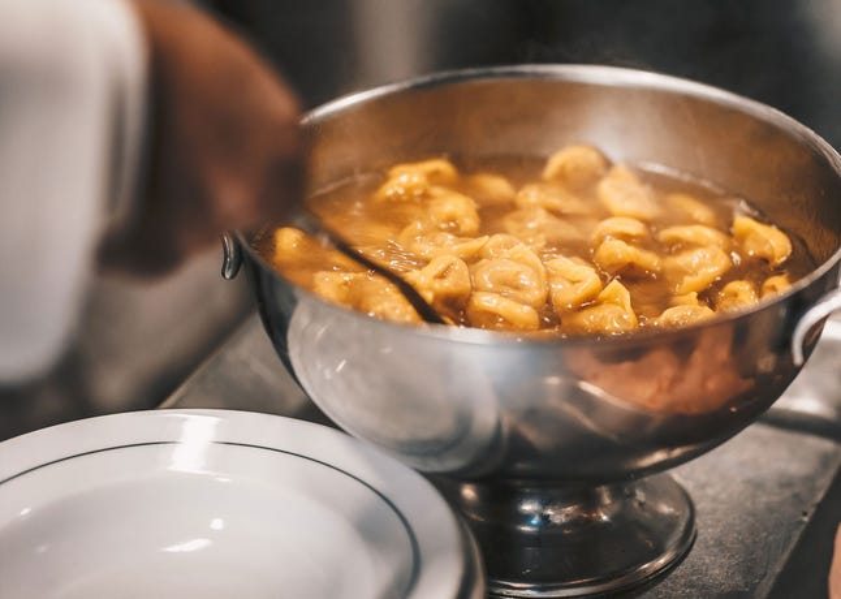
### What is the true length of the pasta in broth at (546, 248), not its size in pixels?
Approximately 28.4 centimeters.

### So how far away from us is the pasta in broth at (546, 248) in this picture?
Approximately 92.5 centimeters.

